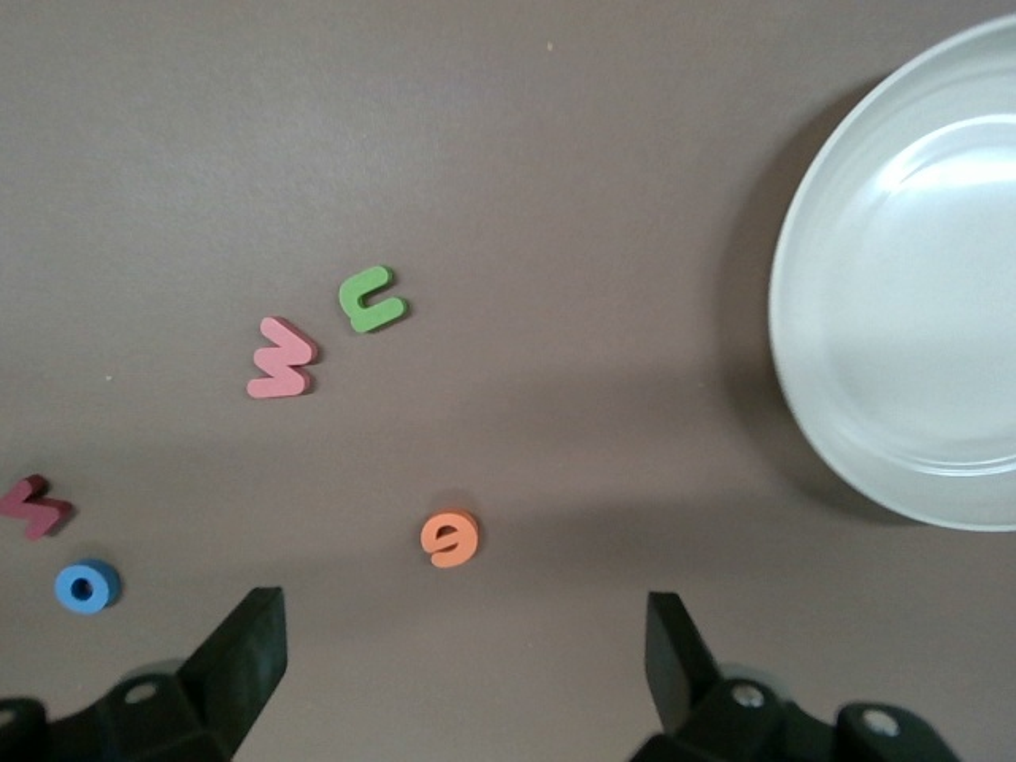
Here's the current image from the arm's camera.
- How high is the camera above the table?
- ~0.268 m
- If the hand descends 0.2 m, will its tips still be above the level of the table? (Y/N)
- N
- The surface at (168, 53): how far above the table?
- ~0.000 m
